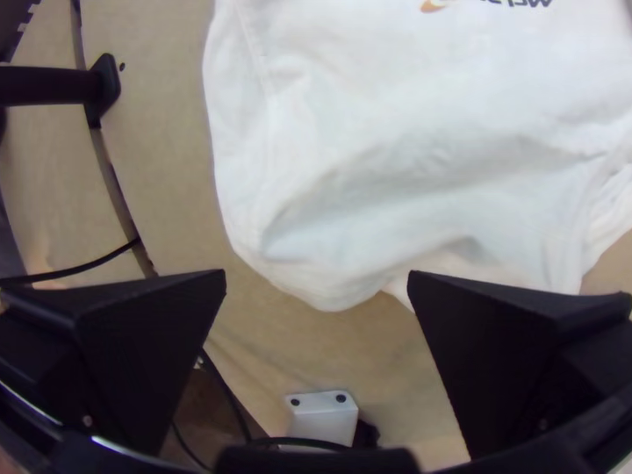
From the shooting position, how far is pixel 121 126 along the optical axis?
18.4cm

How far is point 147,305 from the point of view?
6.3cm

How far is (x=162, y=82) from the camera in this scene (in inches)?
6.48

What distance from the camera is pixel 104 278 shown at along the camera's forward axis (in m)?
0.24

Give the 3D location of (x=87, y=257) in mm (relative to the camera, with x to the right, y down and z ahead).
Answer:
(-234, 29, 244)

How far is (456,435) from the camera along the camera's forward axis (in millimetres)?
202

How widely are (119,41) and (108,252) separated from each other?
7.24 inches

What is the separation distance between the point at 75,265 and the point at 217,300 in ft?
0.92

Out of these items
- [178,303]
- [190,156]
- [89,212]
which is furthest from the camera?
[89,212]

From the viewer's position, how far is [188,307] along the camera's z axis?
0.08m

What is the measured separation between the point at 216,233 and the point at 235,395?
6.22 inches

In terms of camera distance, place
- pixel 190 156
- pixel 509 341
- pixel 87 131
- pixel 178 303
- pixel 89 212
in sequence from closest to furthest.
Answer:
pixel 509 341, pixel 178 303, pixel 190 156, pixel 87 131, pixel 89 212

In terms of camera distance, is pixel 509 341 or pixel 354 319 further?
pixel 354 319

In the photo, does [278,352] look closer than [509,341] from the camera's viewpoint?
No

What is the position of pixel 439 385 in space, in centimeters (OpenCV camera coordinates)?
(8.7, 11.0, 18.6)

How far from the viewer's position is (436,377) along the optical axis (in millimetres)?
184

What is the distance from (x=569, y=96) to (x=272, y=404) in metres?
0.30

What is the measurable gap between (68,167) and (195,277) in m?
0.26

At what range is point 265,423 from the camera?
246 millimetres

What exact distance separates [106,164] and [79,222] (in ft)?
0.28

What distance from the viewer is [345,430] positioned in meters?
0.19

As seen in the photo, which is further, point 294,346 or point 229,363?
point 229,363

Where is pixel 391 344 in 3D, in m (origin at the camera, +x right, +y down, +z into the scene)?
(0.048, 0.071, 0.183)
